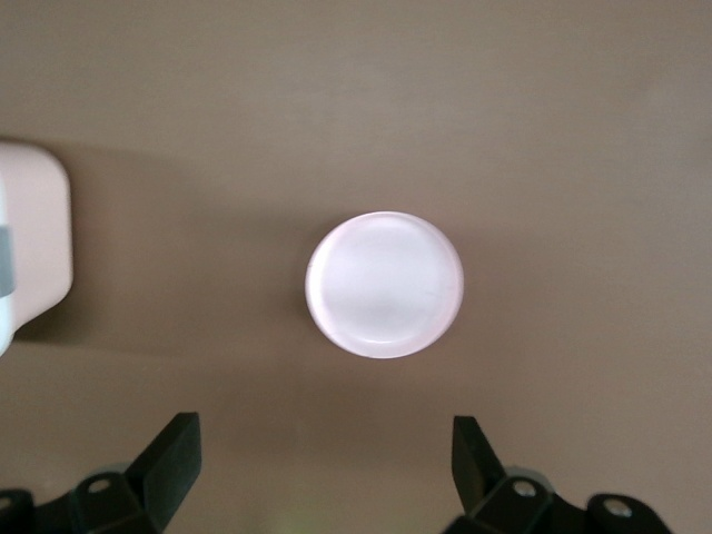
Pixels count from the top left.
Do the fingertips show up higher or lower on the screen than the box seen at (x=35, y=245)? The fingertips are lower in the image.
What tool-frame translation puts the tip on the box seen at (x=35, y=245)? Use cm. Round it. 32 centimetres to the left, 5 centimetres up and 28 centimetres forward from the fingertips.
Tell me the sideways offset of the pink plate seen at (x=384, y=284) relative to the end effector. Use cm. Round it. For the pink plate seen at (x=384, y=284): 5 centimetres to the right.
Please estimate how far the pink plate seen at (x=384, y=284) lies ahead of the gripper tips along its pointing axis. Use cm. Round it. Approx. 37 centimetres.
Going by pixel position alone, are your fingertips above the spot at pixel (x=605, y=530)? Yes.
